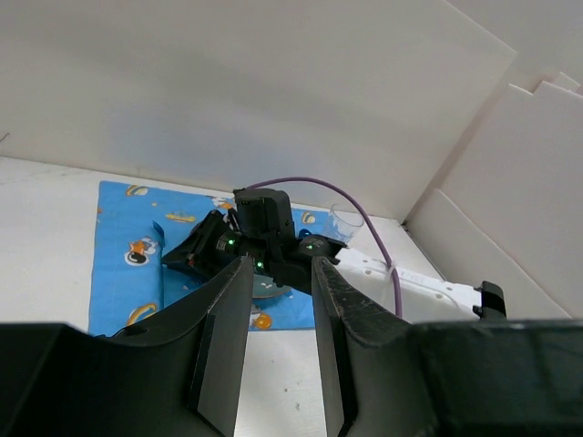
measured depth of the spot at pixel (x=55, y=201): 610 millimeters.
measured depth of the spot at pixel (x=548, y=136): 828 millimeters.
measured depth of the spot at pixel (x=259, y=242): 484 millimeters.
